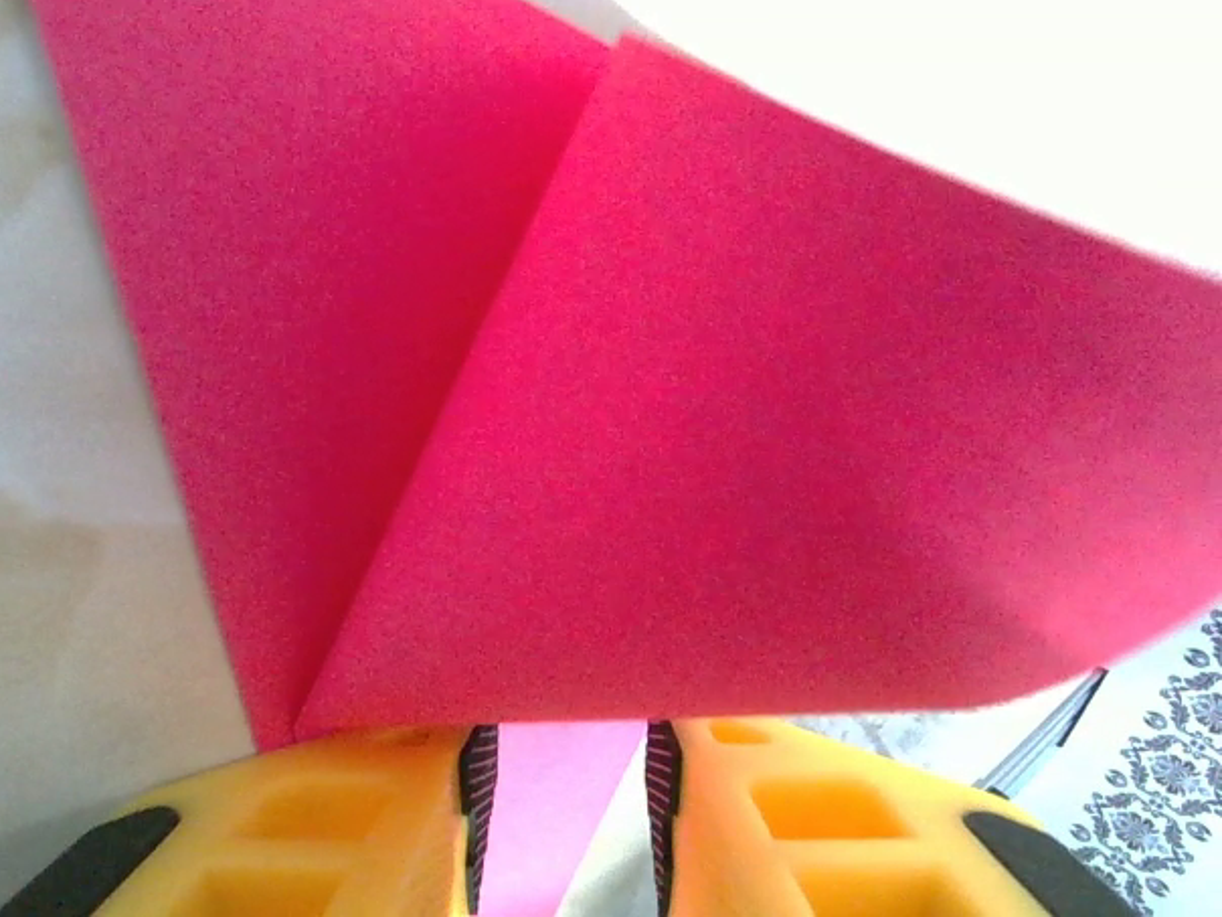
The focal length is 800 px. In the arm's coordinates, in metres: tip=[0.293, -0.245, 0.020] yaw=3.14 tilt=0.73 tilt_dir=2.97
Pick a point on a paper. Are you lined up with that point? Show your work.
Paper: at (737, 454)
Where the gripper would land if it went straight down: (534, 697)
Error right in the picture ~ 0.003 m
Error up in the picture ~ 0.046 m
Picture right, in the arm's axes = (cos(yaw), sin(yaw)) = (cos(3.14), sin(3.14)) = (-1.000, 0.002)
Picture up, in the arm's axes = (-sin(yaw), cos(yaw)) = (-0.002, -1.000)
Move = error right * picture right + error up * picture up = 0.003 * (-1.000, 0.002) + 0.046 * (-0.002, -1.000) = (-0.003, -0.046) m
New position = tip + move = (0.293, -0.245) + (-0.003, -0.046) = (0.290, -0.291) m
Length of the move = sqrt((-0.003)**2 + (-0.046)**2) = 0.046 m
Lined up (within 0.02 m)? 0.046 >= 0.02, so no
